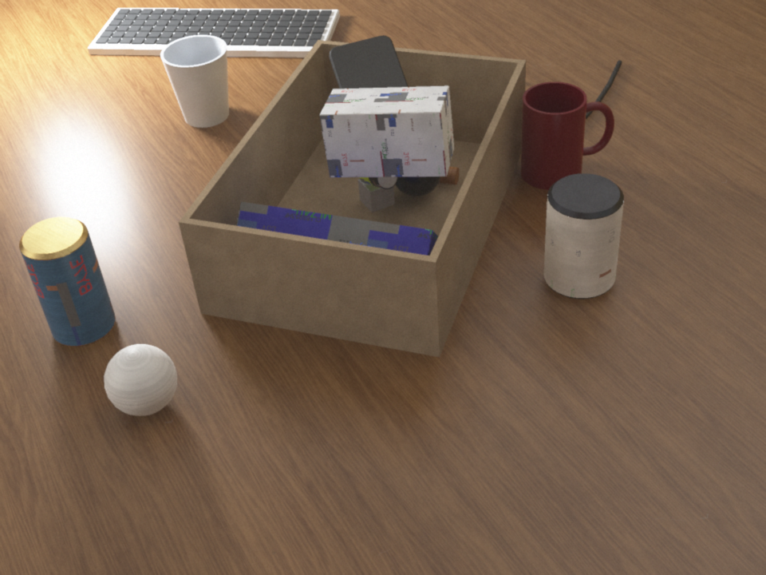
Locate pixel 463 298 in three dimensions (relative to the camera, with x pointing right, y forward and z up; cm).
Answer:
(8.3, 106.8, -1.1)

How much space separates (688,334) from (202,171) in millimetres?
621

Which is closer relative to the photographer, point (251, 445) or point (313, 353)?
point (251, 445)

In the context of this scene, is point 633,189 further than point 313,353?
Yes

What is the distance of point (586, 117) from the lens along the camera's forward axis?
1308 millimetres

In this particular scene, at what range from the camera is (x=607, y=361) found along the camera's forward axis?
3.233ft

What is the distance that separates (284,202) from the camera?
1213 mm

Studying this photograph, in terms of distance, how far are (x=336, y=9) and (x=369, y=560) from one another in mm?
976

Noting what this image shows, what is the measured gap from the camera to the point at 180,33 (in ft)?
5.027

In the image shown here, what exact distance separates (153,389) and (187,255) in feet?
0.510

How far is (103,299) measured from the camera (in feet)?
3.403

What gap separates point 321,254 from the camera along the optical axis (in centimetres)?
96.6

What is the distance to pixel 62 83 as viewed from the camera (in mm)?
1476

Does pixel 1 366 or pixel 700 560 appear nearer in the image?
pixel 700 560

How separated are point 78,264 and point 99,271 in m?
0.038

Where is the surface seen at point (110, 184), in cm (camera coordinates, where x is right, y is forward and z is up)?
(-33.7, 127.2, 12.8)

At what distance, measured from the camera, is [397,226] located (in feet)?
3.319
